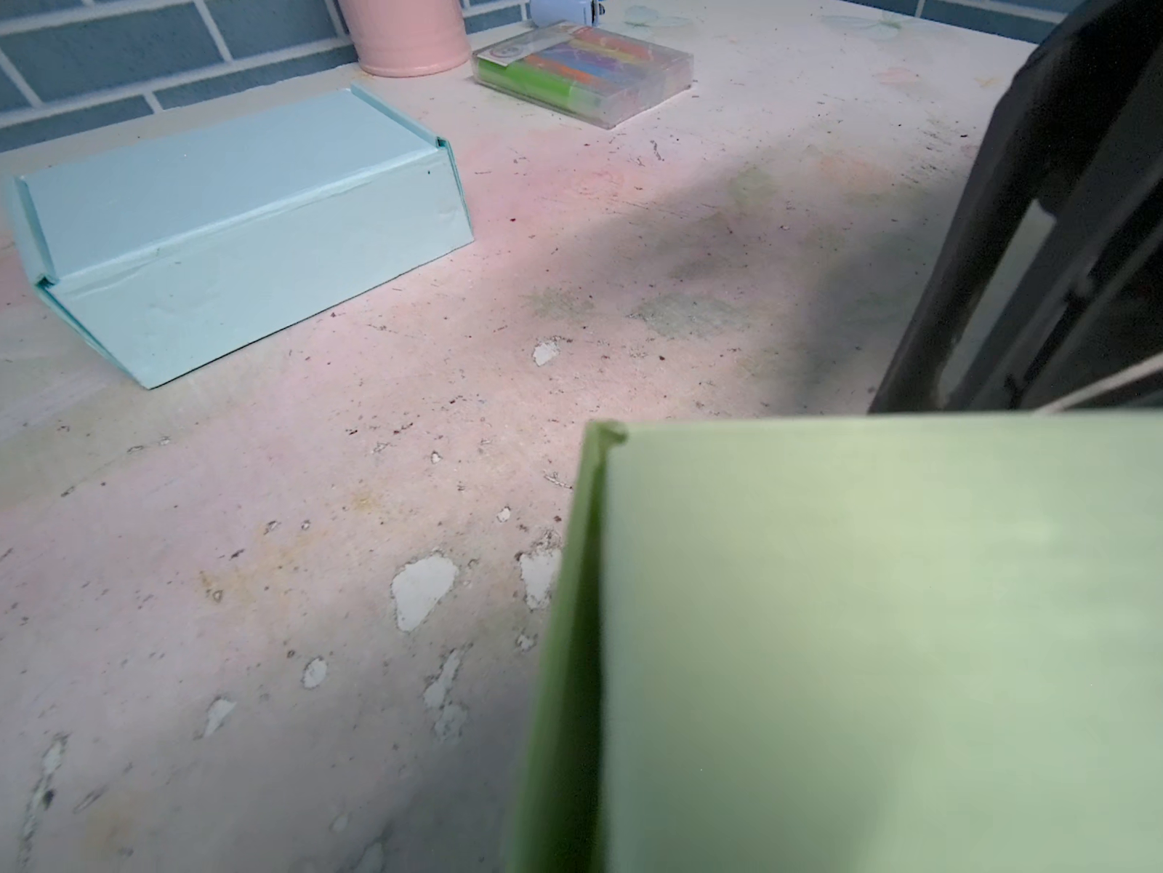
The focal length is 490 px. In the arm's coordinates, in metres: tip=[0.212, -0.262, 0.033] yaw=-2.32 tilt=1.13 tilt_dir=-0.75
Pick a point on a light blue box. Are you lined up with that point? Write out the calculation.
Light blue box: at (190, 241)
Where the gripper would land if lowered straight down: (643, 786)
Gap right in the picture ~ -0.167 m
Gap up in the picture ~ 0.159 m
Picture right, in the arm's axes = (cos(yaw), sin(yaw)) = (cos(-2.32), sin(-2.32)) = (-0.681, -0.732)
Picture up, in the arm's axes = (-sin(yaw), cos(yaw)) = (0.732, -0.681)
Move = gap right * picture right + gap up * picture up = -0.167 * (-0.681, -0.732) + 0.159 * (0.732, -0.681) = (0.230, 0.014) m
New position = tip + move = (0.212, -0.262) + (0.230, 0.014) = (0.442, -0.248) m
Distance to move = sqrt(0.230**2 + 0.014**2) = 0.230 m
Lined up (within 0.02 m)? 0.230 >= 0.02, so no
